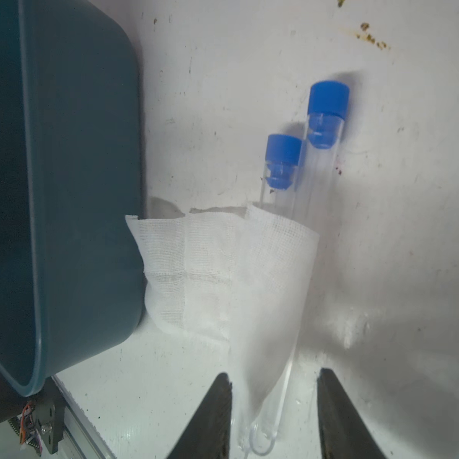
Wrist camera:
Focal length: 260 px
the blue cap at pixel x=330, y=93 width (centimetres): 1.5
